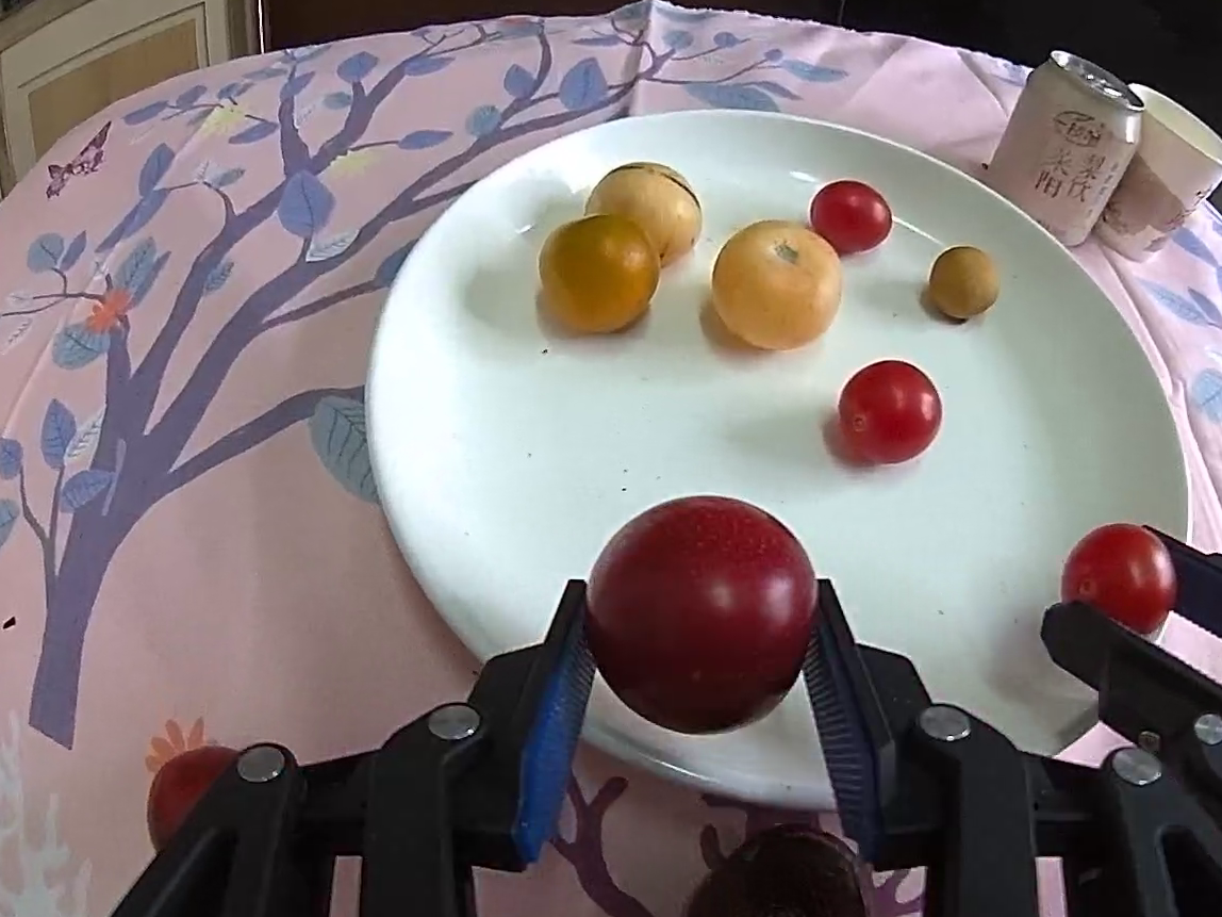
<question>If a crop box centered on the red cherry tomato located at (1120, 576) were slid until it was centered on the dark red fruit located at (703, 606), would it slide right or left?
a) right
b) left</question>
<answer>b</answer>
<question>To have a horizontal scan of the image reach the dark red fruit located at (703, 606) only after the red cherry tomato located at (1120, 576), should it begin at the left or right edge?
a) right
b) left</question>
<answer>a</answer>
